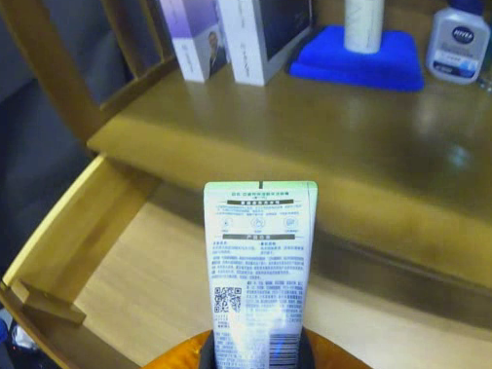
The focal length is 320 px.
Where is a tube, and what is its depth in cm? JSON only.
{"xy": [258, 211], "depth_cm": 10.8}
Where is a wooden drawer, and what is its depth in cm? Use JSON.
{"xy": [102, 286], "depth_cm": 31.9}
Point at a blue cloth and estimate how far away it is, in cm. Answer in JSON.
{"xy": [327, 62], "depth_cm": 28.8}
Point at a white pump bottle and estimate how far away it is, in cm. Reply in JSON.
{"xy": [366, 14], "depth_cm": 26.3}
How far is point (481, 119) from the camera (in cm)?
24.7
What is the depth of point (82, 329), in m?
0.274
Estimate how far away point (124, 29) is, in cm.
25.9
